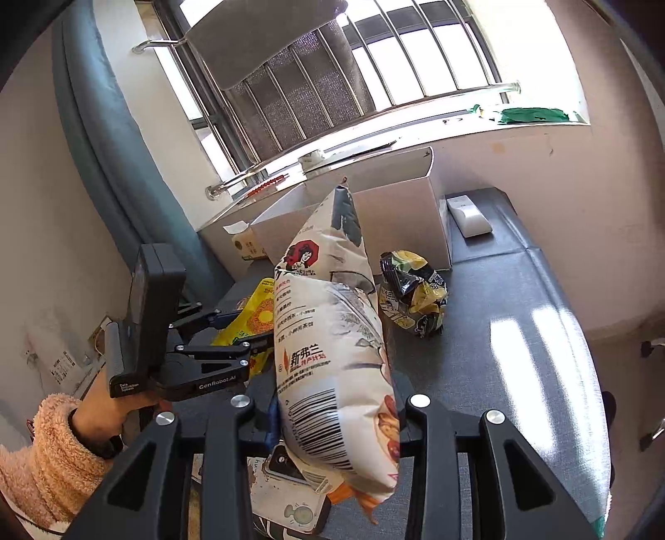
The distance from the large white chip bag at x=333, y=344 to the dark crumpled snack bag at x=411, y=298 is 5.4 inches.
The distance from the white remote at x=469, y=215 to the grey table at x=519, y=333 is 8.2 inches.
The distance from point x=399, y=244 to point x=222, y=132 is 46.2 inches.
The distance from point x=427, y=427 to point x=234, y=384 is 6.7 inches.
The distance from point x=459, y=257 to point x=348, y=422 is 11.8 inches.
